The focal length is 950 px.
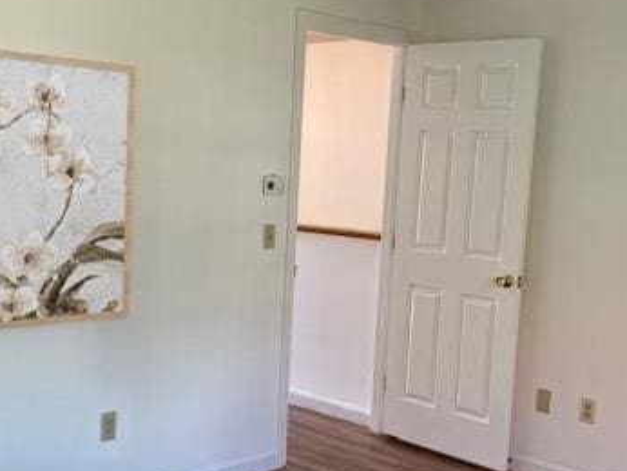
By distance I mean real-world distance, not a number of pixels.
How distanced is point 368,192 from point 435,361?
42.1 inches

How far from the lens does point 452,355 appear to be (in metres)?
4.51

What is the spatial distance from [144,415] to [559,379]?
6.12 feet

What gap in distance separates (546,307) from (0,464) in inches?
95.6

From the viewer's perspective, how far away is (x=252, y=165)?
13.2 ft

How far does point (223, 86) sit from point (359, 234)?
1.50 meters

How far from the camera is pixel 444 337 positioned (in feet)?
14.9

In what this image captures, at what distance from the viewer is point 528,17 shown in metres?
4.36

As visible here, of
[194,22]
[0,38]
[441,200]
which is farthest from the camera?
[441,200]

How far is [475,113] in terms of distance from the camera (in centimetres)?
440

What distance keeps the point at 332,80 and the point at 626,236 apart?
1986 millimetres

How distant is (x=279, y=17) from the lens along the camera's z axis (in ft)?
13.4

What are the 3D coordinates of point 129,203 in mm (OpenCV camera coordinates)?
(-689, -118, 3581)

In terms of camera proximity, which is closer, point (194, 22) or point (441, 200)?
point (194, 22)

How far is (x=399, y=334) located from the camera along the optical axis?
4.74m

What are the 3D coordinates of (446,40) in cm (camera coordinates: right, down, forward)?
(65, -94, 468)

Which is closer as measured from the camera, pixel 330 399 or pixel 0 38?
pixel 0 38

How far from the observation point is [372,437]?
4876 millimetres

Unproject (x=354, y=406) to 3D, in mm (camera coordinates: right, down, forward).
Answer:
(223, 936, 5152)

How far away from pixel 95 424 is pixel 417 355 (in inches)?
68.2

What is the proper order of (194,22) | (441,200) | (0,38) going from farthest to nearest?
(441,200) > (194,22) > (0,38)

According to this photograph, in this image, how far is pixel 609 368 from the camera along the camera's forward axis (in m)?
4.10

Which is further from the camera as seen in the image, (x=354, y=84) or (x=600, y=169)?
(x=354, y=84)
